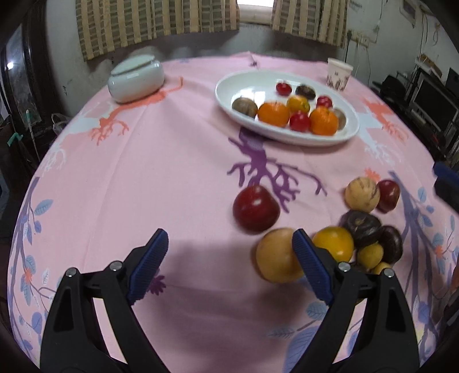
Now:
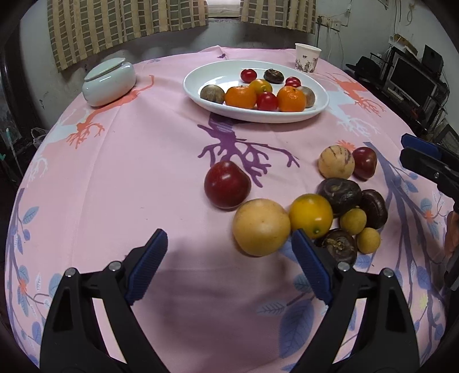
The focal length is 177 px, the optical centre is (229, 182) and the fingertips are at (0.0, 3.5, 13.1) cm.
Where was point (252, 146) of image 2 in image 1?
[282, 169]
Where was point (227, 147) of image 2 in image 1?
[257, 167]
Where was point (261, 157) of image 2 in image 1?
[291, 182]
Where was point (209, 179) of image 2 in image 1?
[239, 202]
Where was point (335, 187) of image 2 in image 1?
[358, 220]
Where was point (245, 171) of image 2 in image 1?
[274, 196]
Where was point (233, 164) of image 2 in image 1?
[264, 189]
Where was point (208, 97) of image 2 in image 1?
[240, 109]
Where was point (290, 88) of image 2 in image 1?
[323, 110]
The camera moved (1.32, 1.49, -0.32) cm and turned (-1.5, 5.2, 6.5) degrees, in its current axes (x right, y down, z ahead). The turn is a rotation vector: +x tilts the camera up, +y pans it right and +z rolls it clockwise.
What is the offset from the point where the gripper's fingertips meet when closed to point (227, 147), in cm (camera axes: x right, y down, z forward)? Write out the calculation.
In image 1: (257, 167)
Lens distortion: small
Without the rotation = (257, 167) rotated by (1.5, -5.2, -6.5) degrees = (239, 160)
Shift in y = 160 - 147 = 13 px
Pixels from centre = 160 - 182 = -22 px
Depth = (focal length * move down - pixels from centre * move ahead) / shift = (177 * 1.49 - (-22) * (-0.32)) / 13 = (263.73 - 7.04) / 13 = 256.69 / 13 = 19.7 cm
Right of the camera = (x - centre x) * depth / focal length = (227 - 229) * 19.7 / 177 = -0.2 cm
Down from the camera = (y - centre y) * depth / focal length = (147 - 182) * 19.7 / 177 = -3.9 cm
Offset = (right, down, depth) - fingertips = (-0.2, -3.9, 19.7) - (0.0, 3.5, 13.1) = (-0.2, -7.4, 6.6) cm
Is that point where the fingertips would close? no
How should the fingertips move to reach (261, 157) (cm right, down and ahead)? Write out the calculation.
In image 1: (291, 182)
Lens distortion: small
Without the rotation = (291, 182) rotated by (1.5, -5.2, -6.5) degrees = (273, 171)
Shift in y = 171 - 157 = 14 px
Pixels from centre = 171 - 182 = -11 px
Depth = (focal length * move down - pixels from centre * move ahead) / shift = (177 * 1.49 - (-11) * (-0.32)) / 14 = (263.73 - 3.52) / 14 = 260.21 / 14 = 18.6 cm
Right of the camera = (x - centre x) * depth / focal length = (261 - 229) * 18.6 / 177 = 3.4 cm
Down from the camera = (y - centre y) * depth / focal length = (157 - 182) * 18.6 / 177 = -2.6 cm
Offset = (right, down, depth) - fingertips = (3.4, -2.6, 18.6) - (0.0, 3.5, 13.1) = (3.4, -6.1, 5.5) cm
Is that point where the fingertips would close? no
